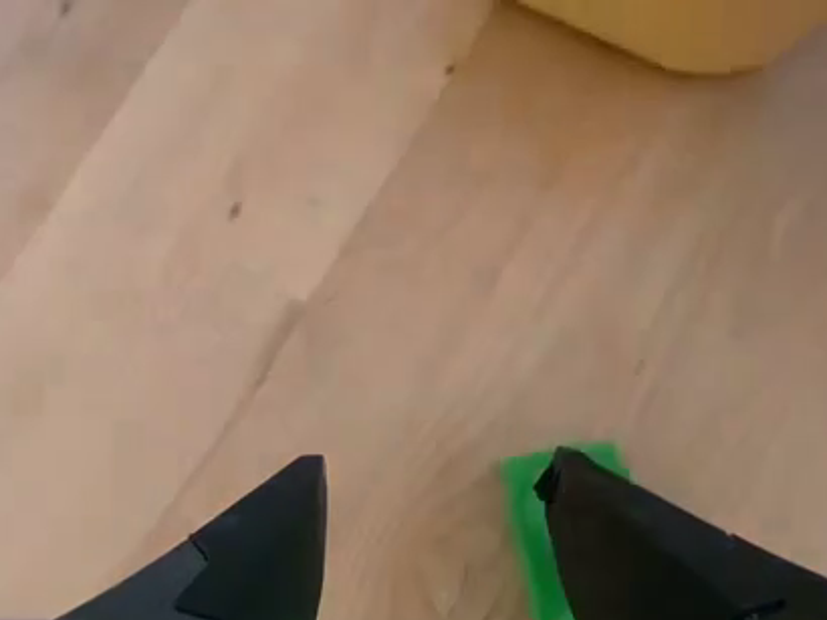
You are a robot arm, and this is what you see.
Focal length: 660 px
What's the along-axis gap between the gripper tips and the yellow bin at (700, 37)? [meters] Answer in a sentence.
Projected onto the approach axis, the distance from the fingertips to the yellow bin at (700, 37) comes to 0.104 m.
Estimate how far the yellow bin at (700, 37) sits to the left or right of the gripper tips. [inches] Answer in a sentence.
For the fingers to line up with the yellow bin at (700, 37), the hand should shift 3.1 in right.
